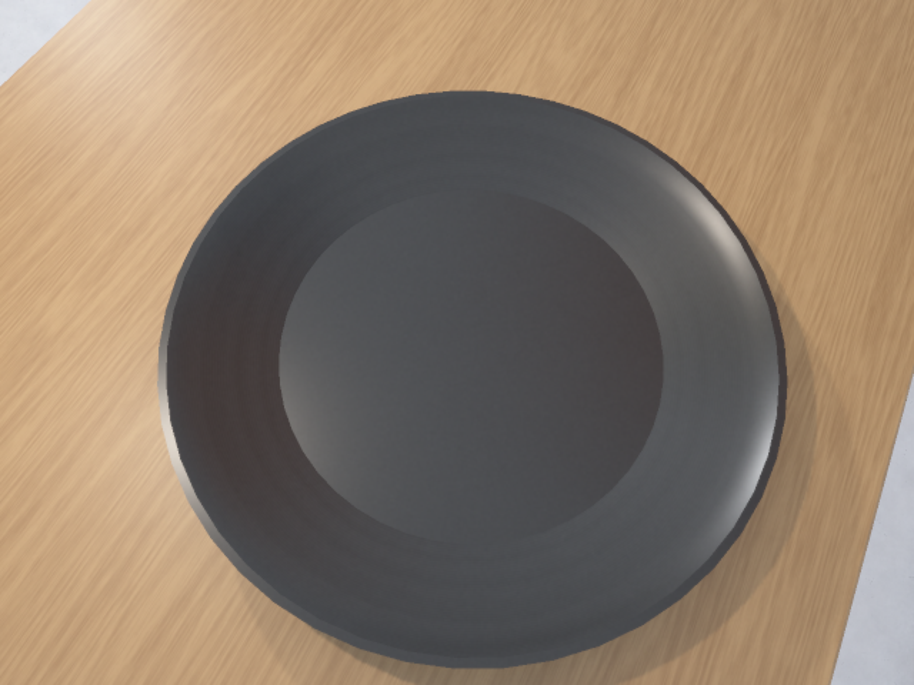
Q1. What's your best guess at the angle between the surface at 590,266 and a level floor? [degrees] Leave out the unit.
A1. 0

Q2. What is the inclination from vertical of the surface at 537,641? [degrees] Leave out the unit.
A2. 53

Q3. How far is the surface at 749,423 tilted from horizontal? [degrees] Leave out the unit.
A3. 31

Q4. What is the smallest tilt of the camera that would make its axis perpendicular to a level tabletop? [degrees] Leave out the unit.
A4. 24

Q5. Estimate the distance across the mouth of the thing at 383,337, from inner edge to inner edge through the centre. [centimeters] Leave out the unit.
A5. 26.6

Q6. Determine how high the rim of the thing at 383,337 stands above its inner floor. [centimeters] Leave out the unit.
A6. 2.3

